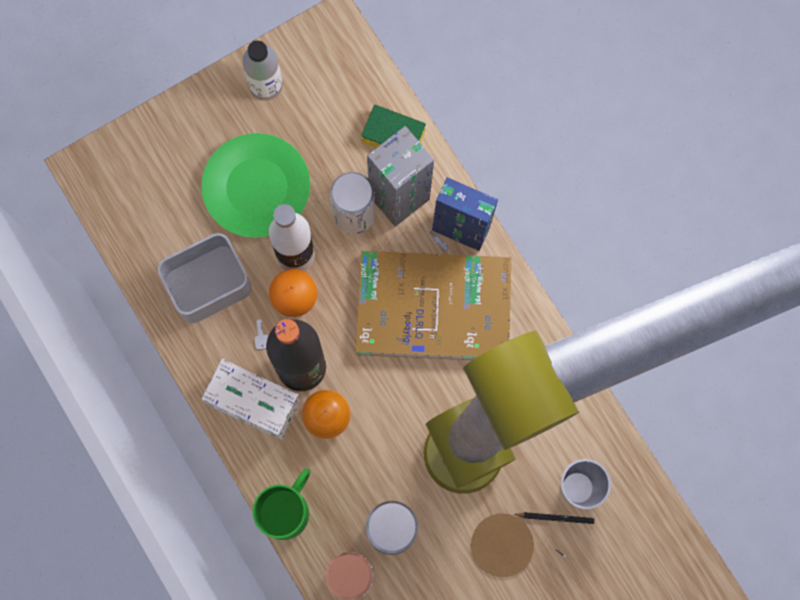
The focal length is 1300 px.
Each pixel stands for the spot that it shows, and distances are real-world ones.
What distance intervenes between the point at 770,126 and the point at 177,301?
1.463 metres

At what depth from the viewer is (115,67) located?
2.846 m

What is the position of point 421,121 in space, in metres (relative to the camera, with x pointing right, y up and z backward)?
(0.034, 0.281, -2.048)

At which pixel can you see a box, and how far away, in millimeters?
(251, 399), 1915 millimeters

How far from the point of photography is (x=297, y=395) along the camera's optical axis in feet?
6.292

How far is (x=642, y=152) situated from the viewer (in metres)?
2.817

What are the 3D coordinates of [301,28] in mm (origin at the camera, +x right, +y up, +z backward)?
(-160, 442, -2116)

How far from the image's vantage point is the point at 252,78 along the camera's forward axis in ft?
6.577

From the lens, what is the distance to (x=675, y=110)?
283.8 centimetres

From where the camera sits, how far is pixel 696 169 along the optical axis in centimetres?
281.0

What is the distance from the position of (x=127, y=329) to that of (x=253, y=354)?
2.625ft

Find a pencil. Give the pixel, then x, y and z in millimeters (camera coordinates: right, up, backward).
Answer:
(556,517), at (234, -326, -1946)

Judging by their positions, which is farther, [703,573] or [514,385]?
[703,573]

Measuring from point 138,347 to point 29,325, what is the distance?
0.988 meters

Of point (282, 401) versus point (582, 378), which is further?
point (282, 401)

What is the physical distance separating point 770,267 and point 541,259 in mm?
1245

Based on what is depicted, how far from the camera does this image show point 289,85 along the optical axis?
82.48 inches

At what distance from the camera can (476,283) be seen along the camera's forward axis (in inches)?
78.76
